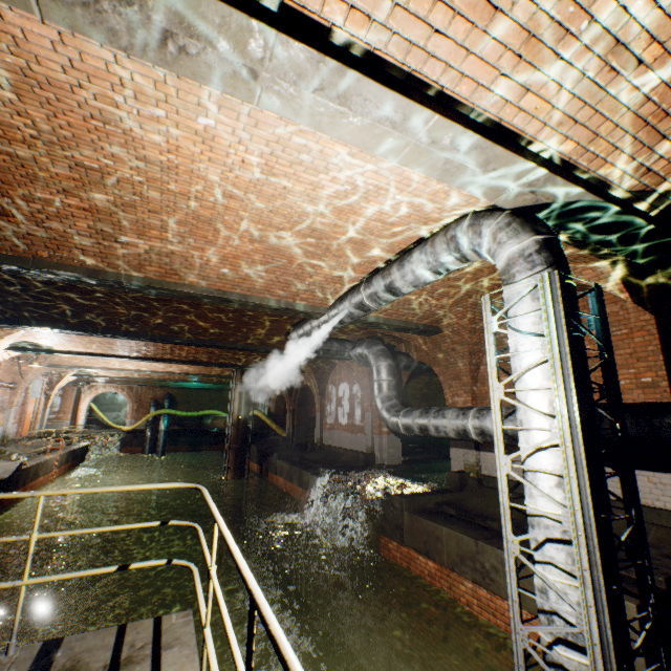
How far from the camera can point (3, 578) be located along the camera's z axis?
12.1m

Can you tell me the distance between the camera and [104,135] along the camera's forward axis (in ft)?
10.9

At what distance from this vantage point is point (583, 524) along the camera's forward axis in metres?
2.48

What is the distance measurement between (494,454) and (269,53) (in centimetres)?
897

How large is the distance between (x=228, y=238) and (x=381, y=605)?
8970mm

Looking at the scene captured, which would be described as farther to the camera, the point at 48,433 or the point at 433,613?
the point at 48,433

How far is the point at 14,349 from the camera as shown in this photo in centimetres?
1267

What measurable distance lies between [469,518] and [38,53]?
8.99 metres

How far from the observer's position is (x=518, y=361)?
3.20 m

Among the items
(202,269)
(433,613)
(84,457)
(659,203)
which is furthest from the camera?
(84,457)

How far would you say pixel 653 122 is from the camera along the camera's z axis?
2.88 metres

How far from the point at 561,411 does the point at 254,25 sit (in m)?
3.44

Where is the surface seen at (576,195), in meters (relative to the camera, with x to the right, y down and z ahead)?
(2.45, -1.42, 3.41)

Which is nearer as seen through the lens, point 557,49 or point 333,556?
point 557,49

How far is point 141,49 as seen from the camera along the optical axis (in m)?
2.11

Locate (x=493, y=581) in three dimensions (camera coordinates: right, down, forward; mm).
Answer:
(2589, 4033, 5504)

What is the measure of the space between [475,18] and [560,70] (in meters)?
0.82

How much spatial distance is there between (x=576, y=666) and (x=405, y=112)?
14.2 feet

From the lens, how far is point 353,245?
215 inches

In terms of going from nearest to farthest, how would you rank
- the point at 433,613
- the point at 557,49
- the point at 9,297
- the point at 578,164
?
1. the point at 557,49
2. the point at 578,164
3. the point at 433,613
4. the point at 9,297

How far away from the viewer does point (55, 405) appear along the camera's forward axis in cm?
2836

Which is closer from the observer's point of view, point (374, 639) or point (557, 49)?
point (557, 49)

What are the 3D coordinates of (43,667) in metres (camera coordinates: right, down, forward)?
(-2.43, 2.76, 2.79)
